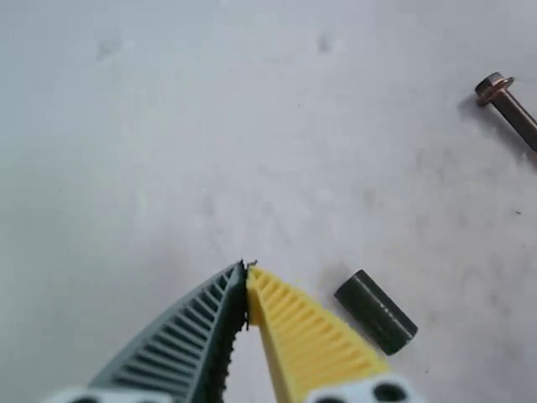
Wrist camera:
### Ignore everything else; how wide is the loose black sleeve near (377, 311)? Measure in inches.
0.7 inches

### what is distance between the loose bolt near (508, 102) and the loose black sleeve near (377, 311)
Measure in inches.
5.3 inches

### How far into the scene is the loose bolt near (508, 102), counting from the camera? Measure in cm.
20.2 centimeters

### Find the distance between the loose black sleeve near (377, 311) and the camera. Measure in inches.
6.3 inches

